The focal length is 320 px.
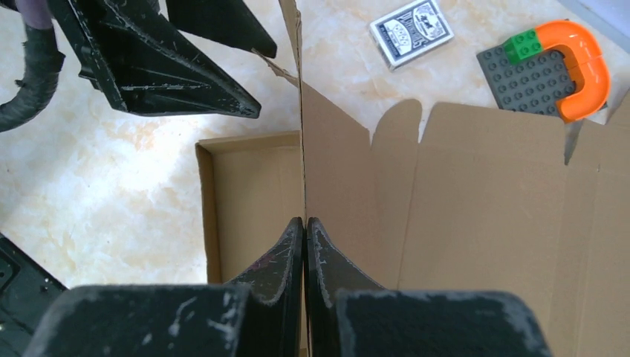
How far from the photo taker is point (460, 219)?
1.335ft

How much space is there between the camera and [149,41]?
0.155 metres

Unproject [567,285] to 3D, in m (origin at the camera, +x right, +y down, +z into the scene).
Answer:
(0.318, 0.132, 0.401)

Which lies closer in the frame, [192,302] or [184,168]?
[192,302]

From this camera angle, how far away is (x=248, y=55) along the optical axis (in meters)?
0.426

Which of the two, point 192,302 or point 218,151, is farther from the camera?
point 218,151

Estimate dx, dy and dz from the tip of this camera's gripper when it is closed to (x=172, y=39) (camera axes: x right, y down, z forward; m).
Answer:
(-0.068, -0.092, 0.013)

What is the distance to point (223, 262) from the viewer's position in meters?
0.409

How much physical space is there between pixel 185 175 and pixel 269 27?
227 millimetres

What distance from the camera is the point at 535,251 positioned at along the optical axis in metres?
0.400

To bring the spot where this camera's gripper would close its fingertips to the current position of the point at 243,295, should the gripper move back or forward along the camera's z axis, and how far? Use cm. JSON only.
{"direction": "back", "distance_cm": 11.6}

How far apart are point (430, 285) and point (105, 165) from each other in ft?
1.470

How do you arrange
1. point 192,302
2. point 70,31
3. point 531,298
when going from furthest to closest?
point 531,298, point 70,31, point 192,302

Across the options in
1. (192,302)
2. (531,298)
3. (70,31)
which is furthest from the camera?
(531,298)

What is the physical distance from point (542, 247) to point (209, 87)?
0.430 meters

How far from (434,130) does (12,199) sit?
55.9cm

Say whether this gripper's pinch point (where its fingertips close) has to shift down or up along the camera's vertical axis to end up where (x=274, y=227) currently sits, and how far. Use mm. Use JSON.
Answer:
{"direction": "down", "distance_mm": 40}

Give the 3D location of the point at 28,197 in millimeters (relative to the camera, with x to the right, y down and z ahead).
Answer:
(-376, 22, 416)

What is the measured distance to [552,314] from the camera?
39.8 cm

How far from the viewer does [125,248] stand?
0.412 meters

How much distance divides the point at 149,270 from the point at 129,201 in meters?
0.092

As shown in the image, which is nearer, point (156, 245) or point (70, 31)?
point (70, 31)

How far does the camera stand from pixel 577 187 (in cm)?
40.5

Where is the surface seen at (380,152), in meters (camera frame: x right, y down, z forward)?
(0.084, -0.037, 0.416)

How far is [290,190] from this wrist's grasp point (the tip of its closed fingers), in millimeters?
267

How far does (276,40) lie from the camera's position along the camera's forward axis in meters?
0.427

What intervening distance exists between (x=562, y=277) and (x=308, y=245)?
439 mm
